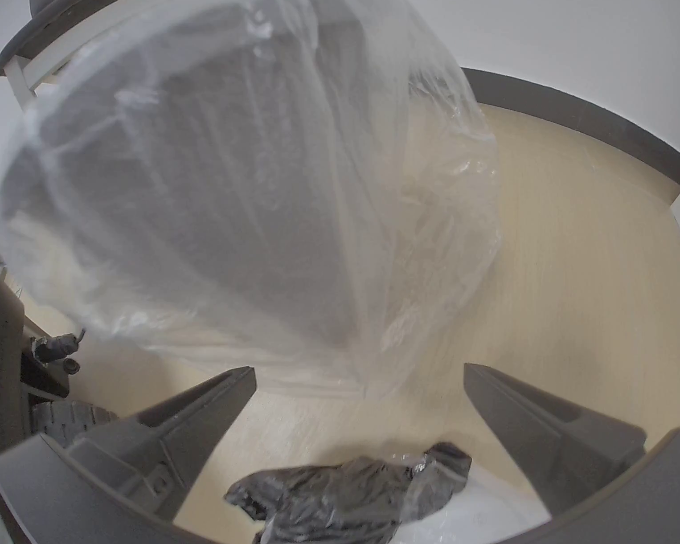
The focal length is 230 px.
> Do you think the surface at x=542, y=235 or the surface at x=524, y=87 is closer to the camera?
The surface at x=542, y=235.
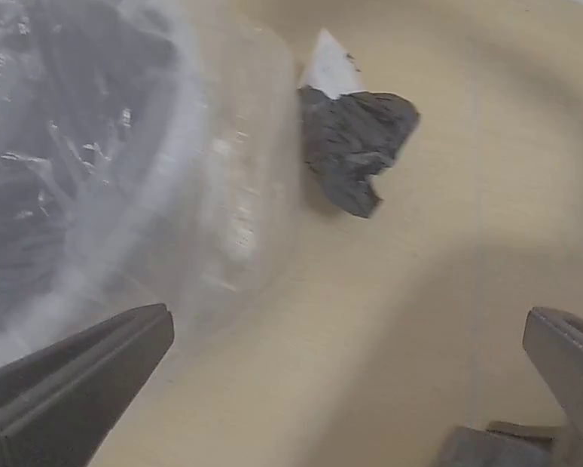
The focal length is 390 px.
> Do you think the surface at x=468, y=74 or the surface at x=105, y=20 is closer to the camera?
The surface at x=105, y=20.
